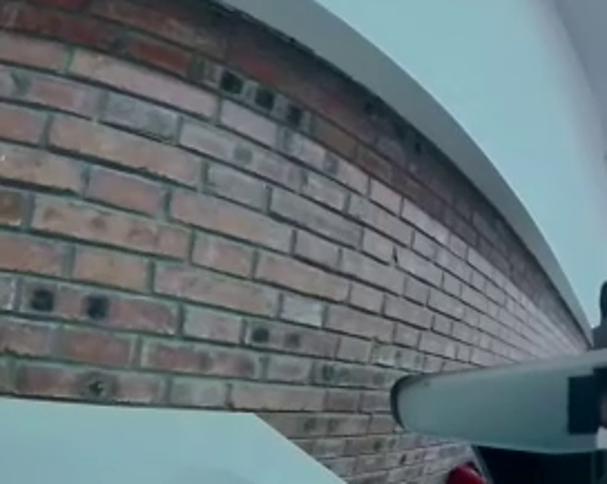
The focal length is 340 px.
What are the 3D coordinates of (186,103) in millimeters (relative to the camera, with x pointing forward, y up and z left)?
(523, 224, 168)

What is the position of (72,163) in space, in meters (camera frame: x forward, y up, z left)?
(0.404, 0.127, 0.298)

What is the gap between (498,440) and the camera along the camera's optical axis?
0.11 metres

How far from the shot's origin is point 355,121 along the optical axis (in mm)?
769

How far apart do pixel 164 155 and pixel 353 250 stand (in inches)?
16.61

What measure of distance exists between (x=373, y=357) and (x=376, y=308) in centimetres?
11.6

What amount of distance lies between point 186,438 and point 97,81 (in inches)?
20.80

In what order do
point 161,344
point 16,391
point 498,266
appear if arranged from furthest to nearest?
point 498,266 > point 161,344 > point 16,391

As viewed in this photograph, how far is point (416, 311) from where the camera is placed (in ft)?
2.95

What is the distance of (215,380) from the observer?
1.694ft

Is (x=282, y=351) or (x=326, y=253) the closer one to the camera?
(x=282, y=351)

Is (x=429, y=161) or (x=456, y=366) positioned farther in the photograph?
(x=456, y=366)

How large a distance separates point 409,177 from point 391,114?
150mm

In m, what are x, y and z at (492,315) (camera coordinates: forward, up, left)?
(1.254, -0.229, -0.708)

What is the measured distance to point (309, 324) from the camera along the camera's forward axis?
0.66 m

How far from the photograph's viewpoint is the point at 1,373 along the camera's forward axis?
30.2cm

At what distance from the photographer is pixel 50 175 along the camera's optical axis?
38.3 centimetres

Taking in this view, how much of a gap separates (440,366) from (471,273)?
0.32 metres

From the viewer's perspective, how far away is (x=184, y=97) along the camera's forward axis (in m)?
0.52

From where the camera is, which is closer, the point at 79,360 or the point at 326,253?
the point at 79,360

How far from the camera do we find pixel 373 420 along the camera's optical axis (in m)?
0.80

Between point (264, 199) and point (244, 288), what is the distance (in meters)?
0.16

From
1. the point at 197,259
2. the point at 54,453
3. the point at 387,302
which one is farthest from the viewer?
the point at 387,302
